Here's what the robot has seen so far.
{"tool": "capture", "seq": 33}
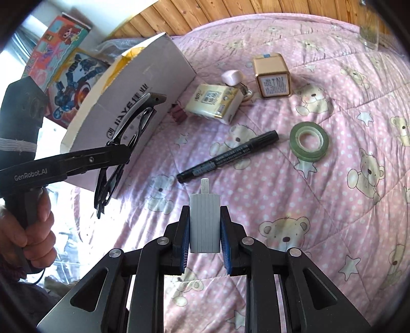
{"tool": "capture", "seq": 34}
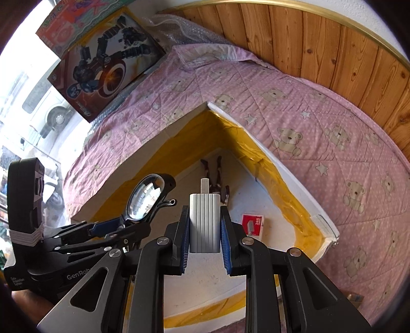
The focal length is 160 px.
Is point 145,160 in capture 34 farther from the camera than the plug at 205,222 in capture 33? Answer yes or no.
yes
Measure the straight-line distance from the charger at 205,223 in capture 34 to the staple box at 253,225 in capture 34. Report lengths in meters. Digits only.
0.144
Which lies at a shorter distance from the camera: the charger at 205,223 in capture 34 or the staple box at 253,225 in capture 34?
charger
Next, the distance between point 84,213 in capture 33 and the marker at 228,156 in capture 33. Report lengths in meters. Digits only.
0.384
